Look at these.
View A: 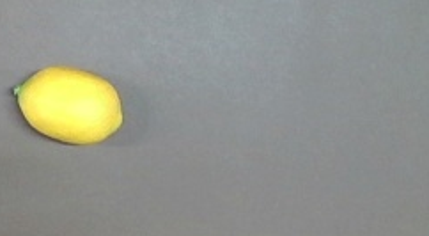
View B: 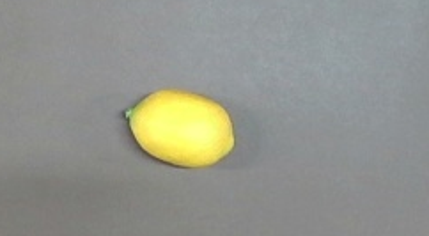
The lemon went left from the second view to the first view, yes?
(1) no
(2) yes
2
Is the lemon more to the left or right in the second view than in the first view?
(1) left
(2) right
2
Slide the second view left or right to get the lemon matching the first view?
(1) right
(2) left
2
